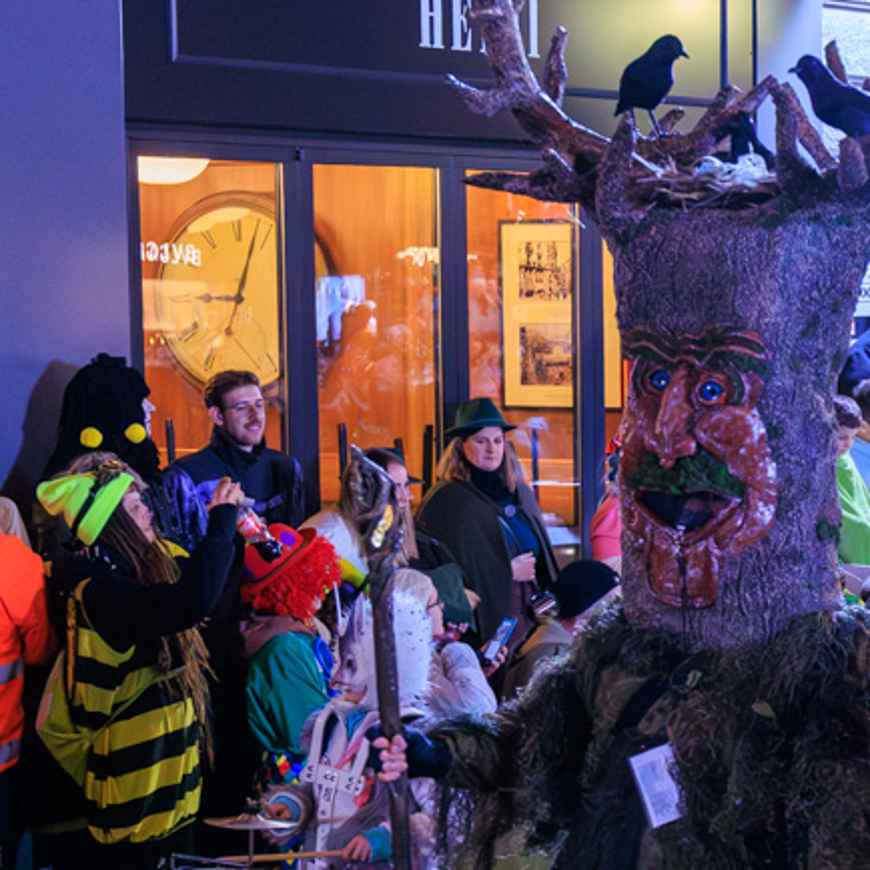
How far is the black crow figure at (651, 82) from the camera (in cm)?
371.7
